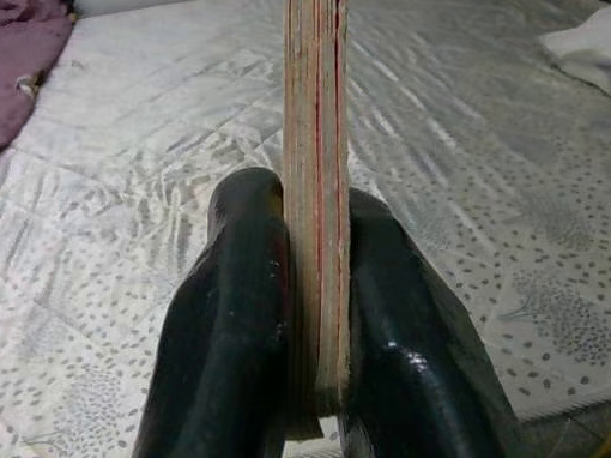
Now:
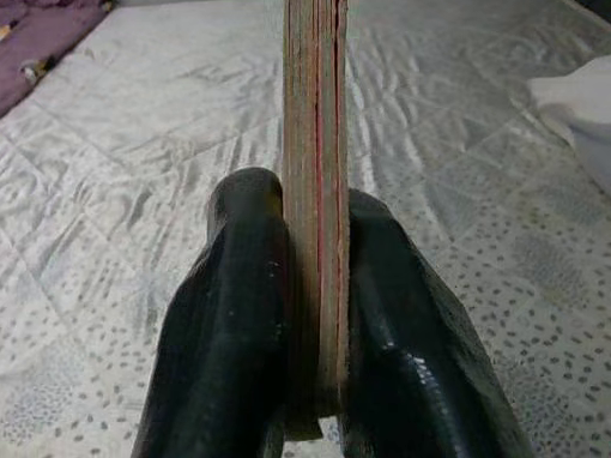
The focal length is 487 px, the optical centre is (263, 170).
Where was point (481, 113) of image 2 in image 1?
[503, 70]
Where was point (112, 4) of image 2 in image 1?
[76, 14]
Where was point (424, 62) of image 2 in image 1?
[427, 36]
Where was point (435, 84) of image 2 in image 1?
[449, 52]
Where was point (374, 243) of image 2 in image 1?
on the gripper
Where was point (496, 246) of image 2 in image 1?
[587, 173]
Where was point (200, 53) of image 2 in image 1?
[203, 51]
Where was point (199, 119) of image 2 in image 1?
[243, 109]
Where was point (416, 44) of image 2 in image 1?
[409, 21]
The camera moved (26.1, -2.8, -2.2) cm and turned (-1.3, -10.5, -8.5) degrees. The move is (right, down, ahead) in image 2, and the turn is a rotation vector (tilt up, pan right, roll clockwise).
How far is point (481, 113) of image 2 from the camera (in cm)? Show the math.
Match in image 1: (503, 70)
Lens distortion: small
With the camera's turn undone = (503, 70) rotated by (1.3, 10.5, 8.5) degrees = (643, 94)
Parallax in x = 643 − 481 = 162 px
Pixels from centre = 643 − 263 = 380 px
Depth = (focal length × move right − pixels from centre × move ahead) / parallax = (487 × 26.1 − 380 × (-2.2)) / 162 = (12710.7 − (-836)) / 162 = 13546.7 / 162 = 83.6 cm
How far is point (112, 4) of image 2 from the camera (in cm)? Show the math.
Match in image 1: (76, 14)
Lens distortion: small
With the camera's turn undone = (76, 14) rotated by (1.3, 10.5, 8.5) degrees = (196, -9)
Parallax in x = 196 − 112 = 84 px
Pixels from centre = 196 − 263 = -67 px
Depth = (focal length × move right − pixels from centre × move ahead) / parallax = (487 × 26.1 − (-67) × (-2.2)) / 84 = (12710.7 − 147.4) / 84 = 12563.3 / 84 = 149.6 cm
